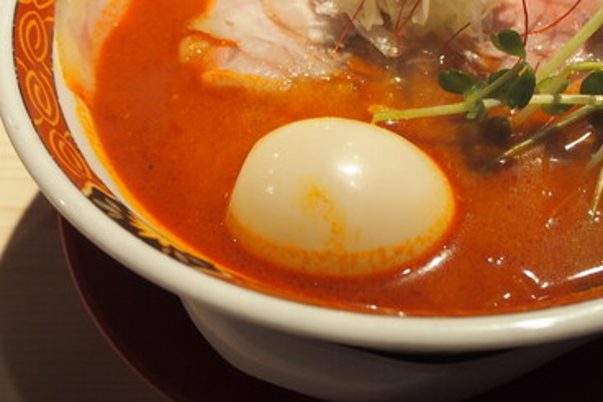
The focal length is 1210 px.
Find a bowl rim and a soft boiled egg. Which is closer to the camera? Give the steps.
Bowl rim: at (423, 325), depth ≈ 25.0 cm
Soft boiled egg: at (340, 199), depth ≈ 29.1 cm
Depths: 25.0 < 29.1
Closer: bowl rim
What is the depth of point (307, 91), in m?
0.338
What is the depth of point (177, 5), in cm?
36.1
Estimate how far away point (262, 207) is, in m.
0.292
